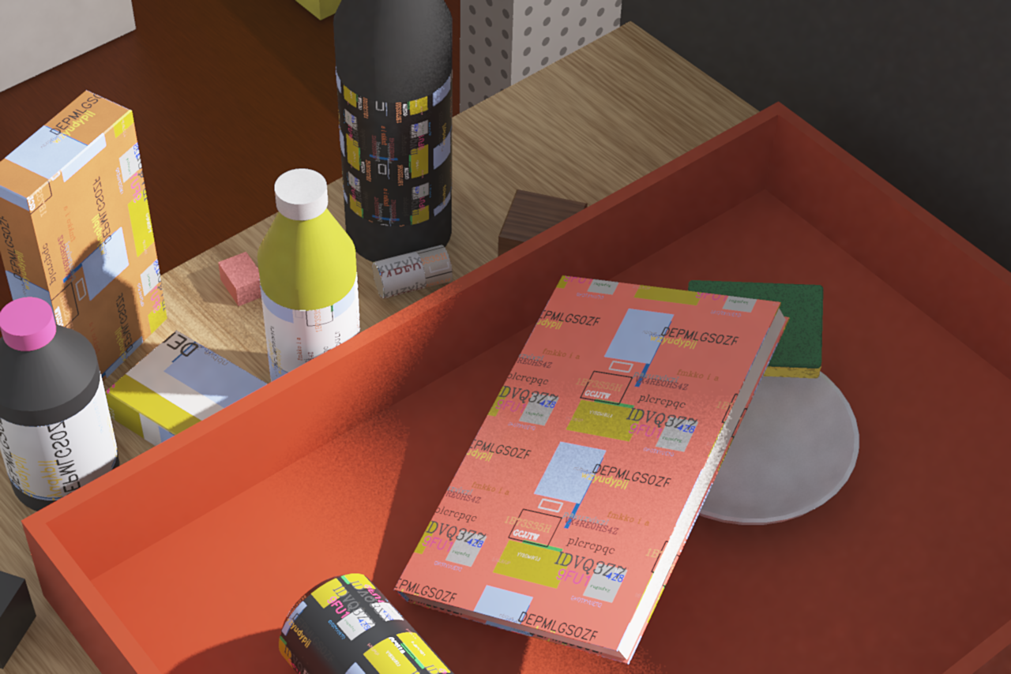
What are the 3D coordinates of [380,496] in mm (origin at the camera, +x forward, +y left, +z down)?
(1121, 78, 99)

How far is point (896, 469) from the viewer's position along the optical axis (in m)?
1.144

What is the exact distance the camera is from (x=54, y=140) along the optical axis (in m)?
1.063

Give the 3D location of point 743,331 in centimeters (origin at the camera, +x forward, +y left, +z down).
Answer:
(105.5, -14.0, -0.3)

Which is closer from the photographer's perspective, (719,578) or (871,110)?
(719,578)

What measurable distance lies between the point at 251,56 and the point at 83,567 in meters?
1.692

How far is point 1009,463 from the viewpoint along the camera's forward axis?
1.150 meters

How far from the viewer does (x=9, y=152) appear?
2.501m

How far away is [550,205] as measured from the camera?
4.090ft

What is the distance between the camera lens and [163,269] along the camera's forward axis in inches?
92.78

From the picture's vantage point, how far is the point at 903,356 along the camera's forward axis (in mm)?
1210

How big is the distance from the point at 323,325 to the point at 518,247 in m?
0.151

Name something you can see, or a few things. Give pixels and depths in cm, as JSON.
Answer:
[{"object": "bottle", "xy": [50, 406], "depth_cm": 103.6}, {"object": "battery", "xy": [412, 271], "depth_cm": 122.5}]

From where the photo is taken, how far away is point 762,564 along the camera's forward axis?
1.093 metres

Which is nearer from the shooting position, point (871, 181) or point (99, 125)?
point (99, 125)

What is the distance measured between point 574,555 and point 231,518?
229 mm

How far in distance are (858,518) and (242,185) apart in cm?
150.5

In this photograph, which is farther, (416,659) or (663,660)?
(663,660)
